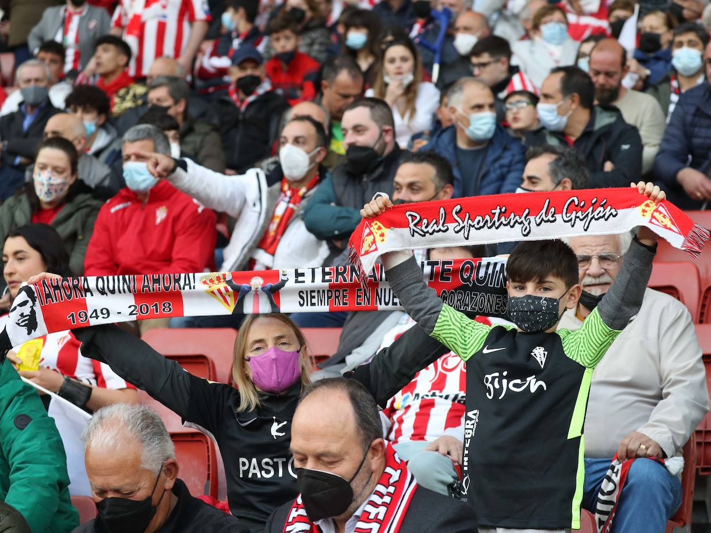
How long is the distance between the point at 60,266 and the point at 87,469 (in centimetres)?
347

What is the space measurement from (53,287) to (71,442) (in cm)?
119

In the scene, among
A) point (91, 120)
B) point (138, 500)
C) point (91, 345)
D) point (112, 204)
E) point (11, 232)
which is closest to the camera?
point (138, 500)

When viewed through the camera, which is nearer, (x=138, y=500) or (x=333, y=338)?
(x=138, y=500)

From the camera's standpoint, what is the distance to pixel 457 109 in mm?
13921

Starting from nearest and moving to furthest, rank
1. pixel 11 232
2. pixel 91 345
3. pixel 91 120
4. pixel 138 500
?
pixel 138 500 → pixel 91 345 → pixel 11 232 → pixel 91 120

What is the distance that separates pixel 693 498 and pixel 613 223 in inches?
110

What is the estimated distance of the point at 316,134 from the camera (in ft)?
45.5

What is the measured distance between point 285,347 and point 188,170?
172 inches

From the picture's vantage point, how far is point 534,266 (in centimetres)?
743

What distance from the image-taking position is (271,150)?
57.7 ft

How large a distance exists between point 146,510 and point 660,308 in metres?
2.98

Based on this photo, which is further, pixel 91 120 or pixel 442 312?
pixel 91 120

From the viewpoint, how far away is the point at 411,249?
8086 millimetres

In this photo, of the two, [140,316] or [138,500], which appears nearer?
[138,500]

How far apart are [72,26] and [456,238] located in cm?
1567

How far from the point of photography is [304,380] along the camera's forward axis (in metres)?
8.24

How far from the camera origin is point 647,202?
24.1 ft

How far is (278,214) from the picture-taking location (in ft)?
44.9

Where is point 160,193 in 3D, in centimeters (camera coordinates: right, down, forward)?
(-123, -46, 1384)

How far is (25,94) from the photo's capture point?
1950 centimetres

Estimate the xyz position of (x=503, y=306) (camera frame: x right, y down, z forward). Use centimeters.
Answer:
(56, 15, 836)

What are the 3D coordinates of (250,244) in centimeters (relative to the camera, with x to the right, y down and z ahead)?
(-64, -13, 1349)
